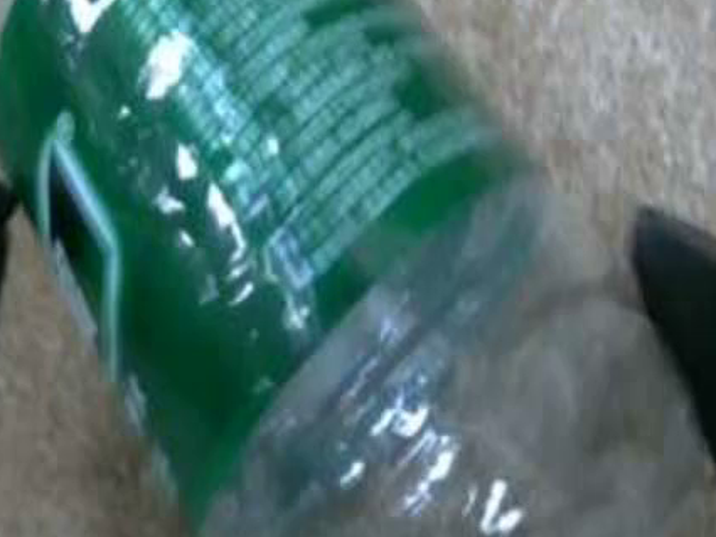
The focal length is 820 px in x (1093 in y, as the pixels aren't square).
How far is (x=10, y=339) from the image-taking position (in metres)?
0.152

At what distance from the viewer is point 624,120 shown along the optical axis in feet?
0.551

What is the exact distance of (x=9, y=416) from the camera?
0.149 m

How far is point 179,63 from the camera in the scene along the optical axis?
3.99 inches

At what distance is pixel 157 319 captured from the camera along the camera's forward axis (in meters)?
0.102

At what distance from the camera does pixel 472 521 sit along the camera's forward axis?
0.096 m

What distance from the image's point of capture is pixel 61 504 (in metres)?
0.146
